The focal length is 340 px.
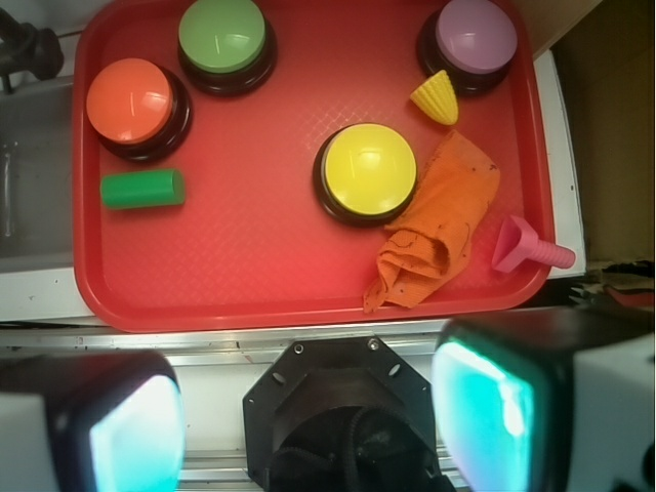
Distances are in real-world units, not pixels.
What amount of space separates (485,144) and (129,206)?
31.6 cm

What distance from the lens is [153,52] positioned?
0.297 m

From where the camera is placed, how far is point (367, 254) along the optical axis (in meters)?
0.293

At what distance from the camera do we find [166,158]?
0.965 feet

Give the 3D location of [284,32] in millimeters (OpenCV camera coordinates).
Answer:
(-25, -201, 302)

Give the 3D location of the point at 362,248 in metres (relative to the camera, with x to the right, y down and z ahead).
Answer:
(0.044, -0.002, 0.294)

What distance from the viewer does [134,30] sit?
0.298 m

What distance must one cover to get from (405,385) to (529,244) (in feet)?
0.496

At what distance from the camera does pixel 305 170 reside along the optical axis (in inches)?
11.68

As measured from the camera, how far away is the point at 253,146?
0.975 ft

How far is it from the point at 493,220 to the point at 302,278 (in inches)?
6.93

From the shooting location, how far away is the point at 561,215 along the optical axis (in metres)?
0.299

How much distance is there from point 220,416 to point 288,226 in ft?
0.570

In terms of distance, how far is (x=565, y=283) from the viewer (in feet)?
0.981

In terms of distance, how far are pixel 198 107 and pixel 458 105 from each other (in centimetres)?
23.5

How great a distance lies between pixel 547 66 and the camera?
12.04 inches

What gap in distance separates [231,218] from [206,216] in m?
0.022

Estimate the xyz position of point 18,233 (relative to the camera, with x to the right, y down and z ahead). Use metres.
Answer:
(-0.283, -0.017, 0.305)
